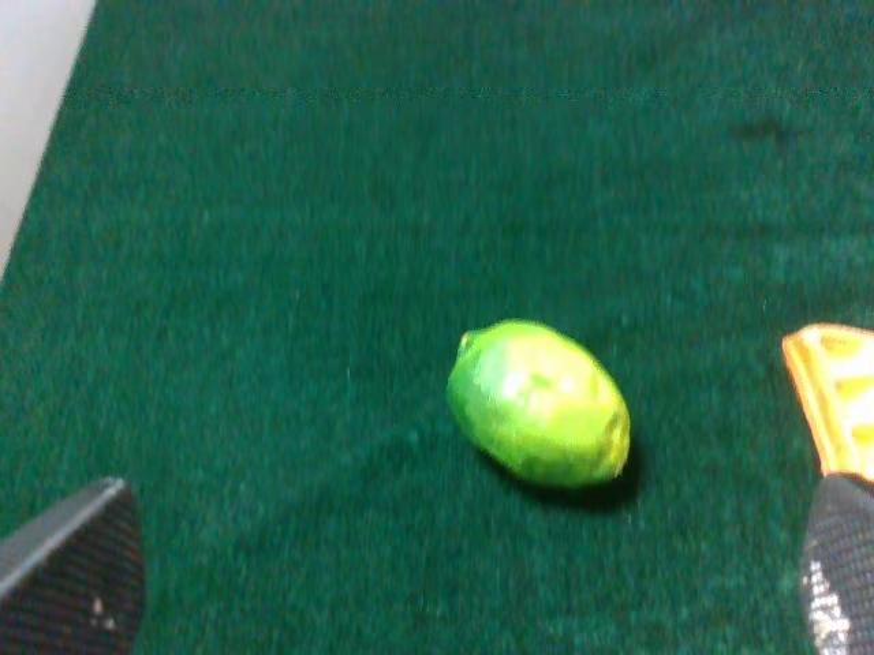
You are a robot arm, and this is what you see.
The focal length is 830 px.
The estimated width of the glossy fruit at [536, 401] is 6 cm.
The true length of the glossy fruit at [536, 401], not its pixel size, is 9 cm.
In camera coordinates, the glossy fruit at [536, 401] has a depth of 34 cm.
